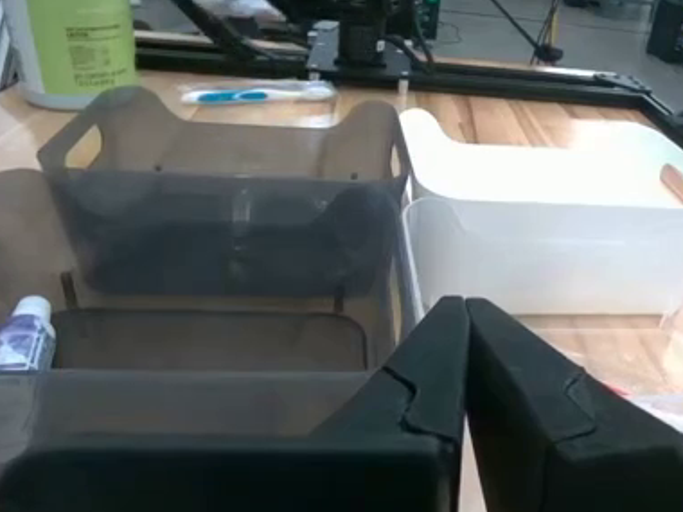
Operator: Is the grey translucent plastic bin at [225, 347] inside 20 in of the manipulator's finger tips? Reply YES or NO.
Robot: YES.
